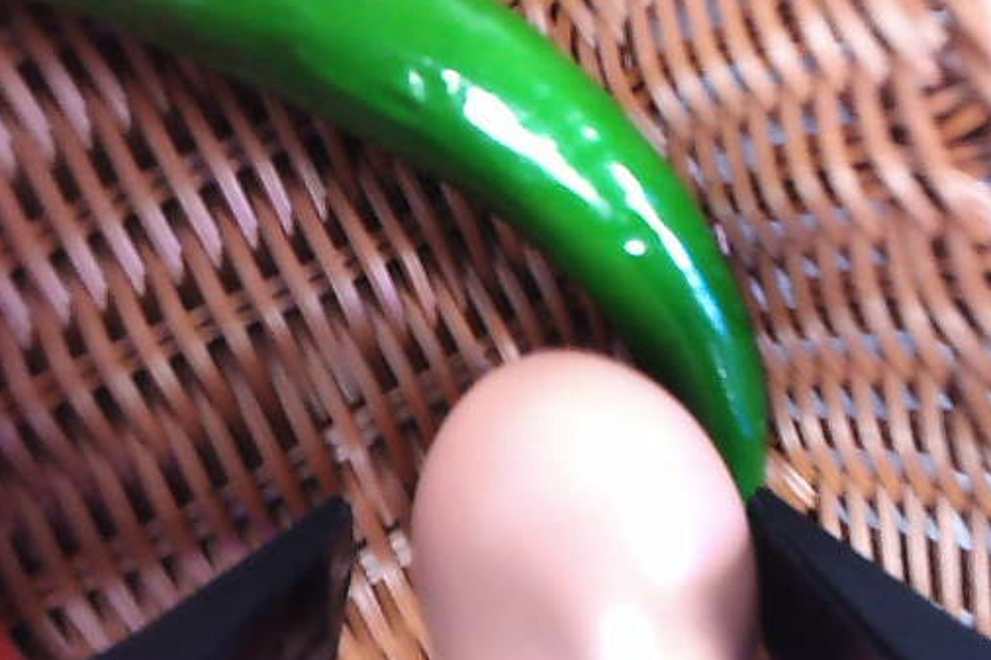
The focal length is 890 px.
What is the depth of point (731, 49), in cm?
12.3
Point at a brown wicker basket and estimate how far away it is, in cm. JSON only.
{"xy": [188, 333], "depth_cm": 12.7}
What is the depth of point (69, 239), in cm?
12.3
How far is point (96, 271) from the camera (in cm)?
12.4
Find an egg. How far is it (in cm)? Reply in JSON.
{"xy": [584, 568], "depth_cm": 9.7}
